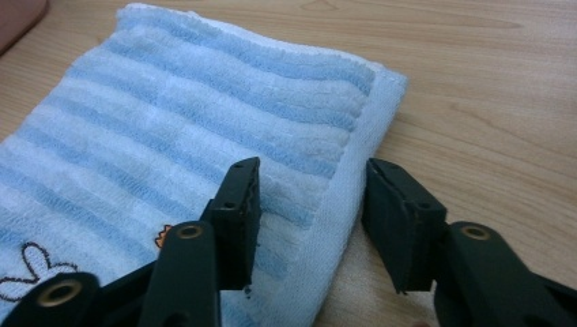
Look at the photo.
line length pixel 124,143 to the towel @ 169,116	2.1 centimetres
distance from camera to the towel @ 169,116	12.5 centimetres
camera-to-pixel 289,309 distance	8.3 centimetres
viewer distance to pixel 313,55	12.3 centimetres
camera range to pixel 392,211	7.3 centimetres
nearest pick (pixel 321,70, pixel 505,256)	Pixel 505,256
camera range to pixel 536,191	10.4 centimetres
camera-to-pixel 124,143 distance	11.9 centimetres
